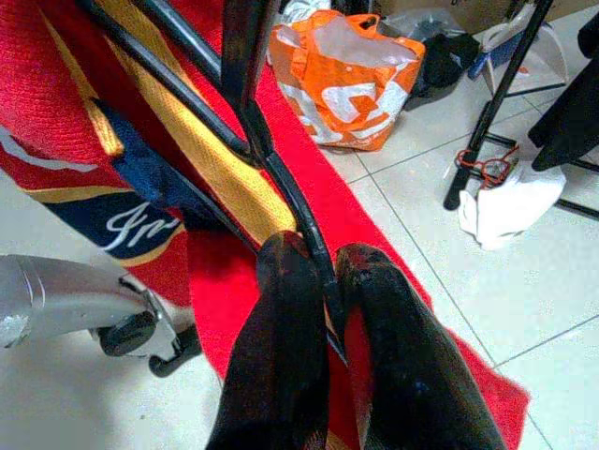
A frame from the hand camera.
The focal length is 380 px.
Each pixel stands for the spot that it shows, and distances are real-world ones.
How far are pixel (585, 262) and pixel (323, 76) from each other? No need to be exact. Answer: About 724 mm.
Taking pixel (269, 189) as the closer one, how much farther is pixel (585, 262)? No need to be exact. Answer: About 726 mm.
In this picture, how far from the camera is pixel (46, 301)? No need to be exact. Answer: About 412 mm.
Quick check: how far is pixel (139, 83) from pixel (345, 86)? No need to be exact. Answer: About 833 mm.
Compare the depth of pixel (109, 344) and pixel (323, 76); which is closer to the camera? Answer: Pixel (109, 344).
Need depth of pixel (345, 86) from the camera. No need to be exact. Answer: About 872 mm.
